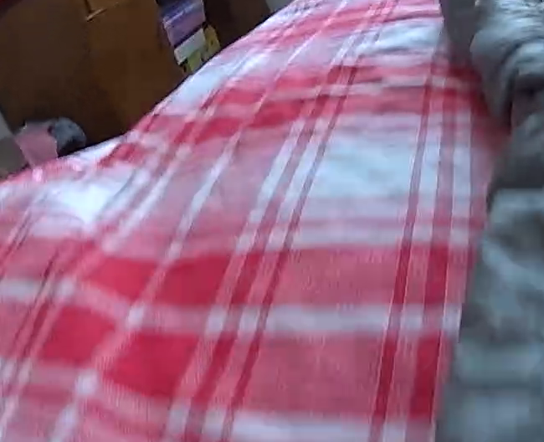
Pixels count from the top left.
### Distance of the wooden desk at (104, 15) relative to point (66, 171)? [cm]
Best guess: 121.2 cm.

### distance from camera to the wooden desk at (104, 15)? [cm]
Maybe 138.6 cm.

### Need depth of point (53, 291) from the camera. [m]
About 0.227 m from the camera.

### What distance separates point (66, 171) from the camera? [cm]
About 37.7 cm.

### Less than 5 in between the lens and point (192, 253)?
Nope

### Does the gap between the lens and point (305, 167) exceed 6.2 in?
Yep

